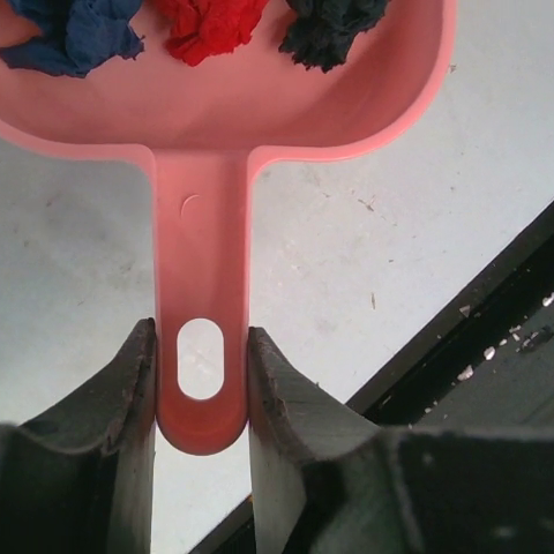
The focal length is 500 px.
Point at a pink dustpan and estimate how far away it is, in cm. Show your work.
Position in the image: (204, 121)
Edges: (187, 66), (187, 451)
Apparent span = 451 − 66 = 385 px
Physical span ≈ 11.4 cm
Depth = focal length × physical span ÷ apparent span = 500 × 11.4 ÷ 385 = 14.8 cm
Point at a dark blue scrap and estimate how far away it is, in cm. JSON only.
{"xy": [89, 35], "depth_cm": 13.9}
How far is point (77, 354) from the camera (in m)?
0.197
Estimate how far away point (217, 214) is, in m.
0.131
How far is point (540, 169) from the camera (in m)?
0.197
